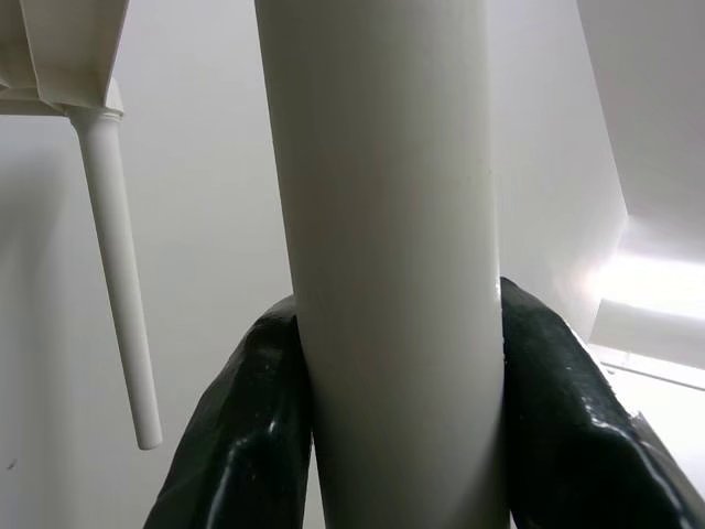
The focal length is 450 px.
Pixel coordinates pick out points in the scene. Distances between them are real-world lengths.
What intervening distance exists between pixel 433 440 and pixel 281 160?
45 mm

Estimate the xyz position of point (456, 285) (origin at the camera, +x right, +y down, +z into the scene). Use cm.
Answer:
(1.4, 0.4, 6.0)

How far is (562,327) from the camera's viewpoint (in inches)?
2.65

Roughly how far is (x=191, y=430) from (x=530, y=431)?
4.7 centimetres

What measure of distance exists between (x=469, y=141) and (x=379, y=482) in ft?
0.165

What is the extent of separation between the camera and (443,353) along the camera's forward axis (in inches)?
2.36

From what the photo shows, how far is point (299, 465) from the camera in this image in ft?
0.211

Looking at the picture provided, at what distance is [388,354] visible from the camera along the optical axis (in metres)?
0.060

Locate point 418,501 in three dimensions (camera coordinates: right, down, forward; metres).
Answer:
(0.009, 0.035, 0.064)

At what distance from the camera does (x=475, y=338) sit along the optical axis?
6.2 centimetres

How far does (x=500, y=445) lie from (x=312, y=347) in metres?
0.032

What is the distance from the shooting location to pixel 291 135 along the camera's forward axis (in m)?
0.062

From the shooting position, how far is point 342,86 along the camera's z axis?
0.182 ft

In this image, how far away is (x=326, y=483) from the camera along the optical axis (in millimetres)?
74

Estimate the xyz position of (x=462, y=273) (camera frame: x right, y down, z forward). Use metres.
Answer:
(0.015, 0.002, 0.061)

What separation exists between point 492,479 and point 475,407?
1.2 cm

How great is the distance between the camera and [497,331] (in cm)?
6.5
